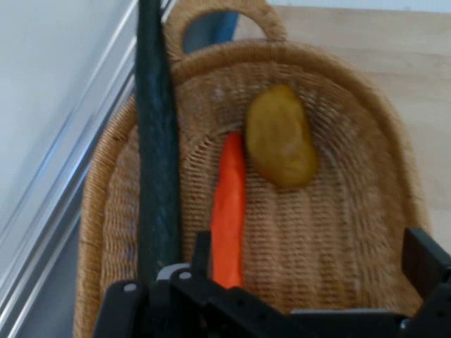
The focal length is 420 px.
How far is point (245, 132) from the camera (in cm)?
36.7
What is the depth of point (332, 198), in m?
0.369
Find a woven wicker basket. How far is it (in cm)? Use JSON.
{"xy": [323, 242], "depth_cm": 36.2}
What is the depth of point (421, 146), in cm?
37.8
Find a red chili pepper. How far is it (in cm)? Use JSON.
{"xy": [229, 209], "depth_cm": 36.1}
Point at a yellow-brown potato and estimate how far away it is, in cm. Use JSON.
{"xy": [279, 144], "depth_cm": 34.4}
